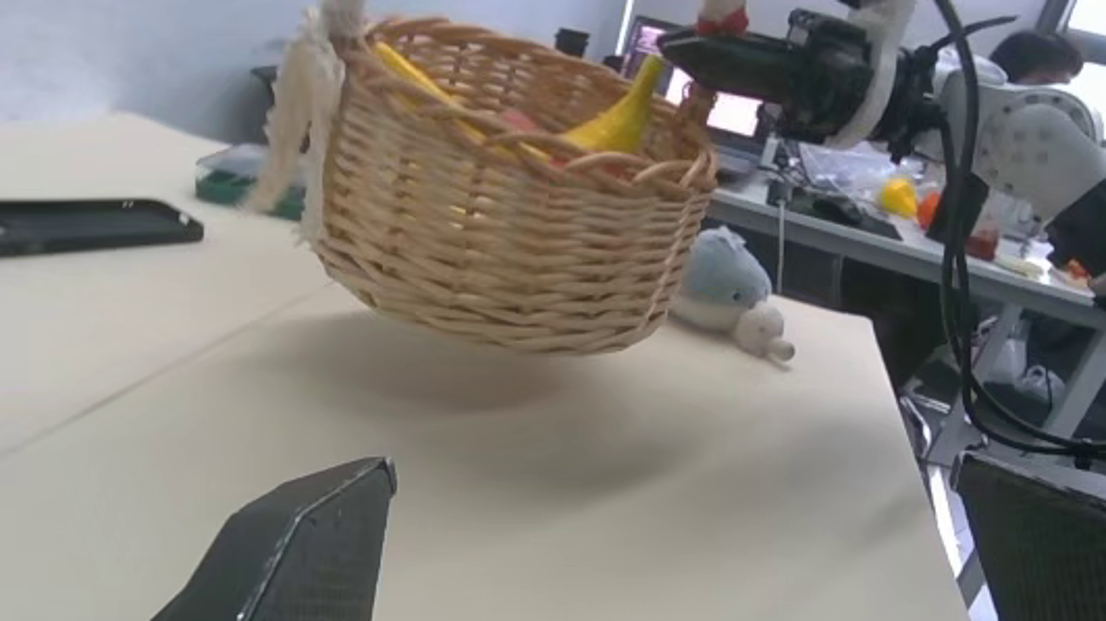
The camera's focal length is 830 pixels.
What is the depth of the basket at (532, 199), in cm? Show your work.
Physical size ~ 19.8 cm
Opposite edges: (283, 64), (679, 279)
Apparent size = sqrt((679 - 283)**2 + (279 - 64)**2) = 451 px
Depth = focal length * physical size / apparent size = 830 * 19.8 / 451 = 36.4 cm
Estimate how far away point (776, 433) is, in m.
0.47
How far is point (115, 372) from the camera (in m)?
0.36
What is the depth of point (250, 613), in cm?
6.3
